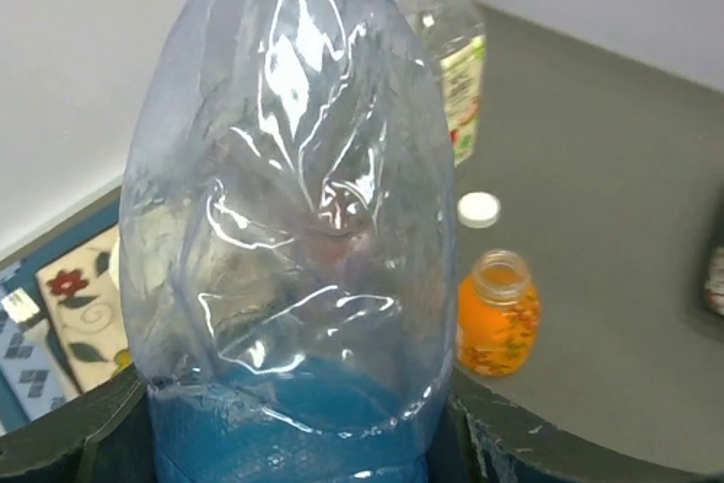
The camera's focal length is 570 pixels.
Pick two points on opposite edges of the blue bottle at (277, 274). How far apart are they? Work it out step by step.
Actual size ≈ 5.6 cm
Edge pixels: (121, 274), (451, 274)
Apparent size = 451 − 121 = 330 px
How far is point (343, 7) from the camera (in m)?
0.084
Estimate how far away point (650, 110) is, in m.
0.626
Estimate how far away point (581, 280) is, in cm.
51.6
